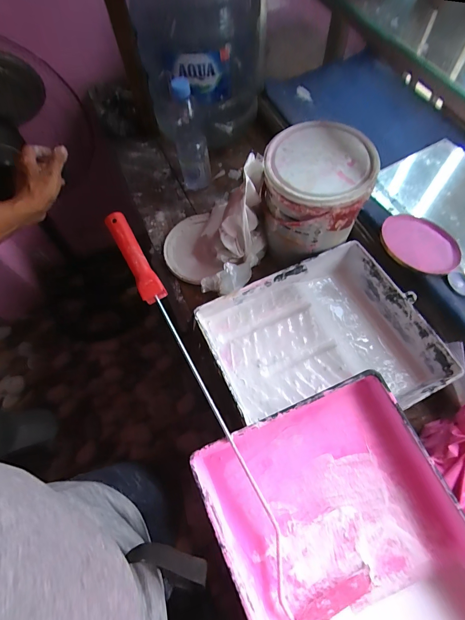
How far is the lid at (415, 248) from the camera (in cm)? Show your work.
Opposite edges: (381, 228), (460, 262)
Physical size ≈ 16.4 cm
Apparent size = √((460 − 381)² + (262 − 228)²) = 86 px
Focal length ≈ 320 px
Distance = focal length × physical size / apparent size = 320 × 16.4 / 86 = 61.0 cm
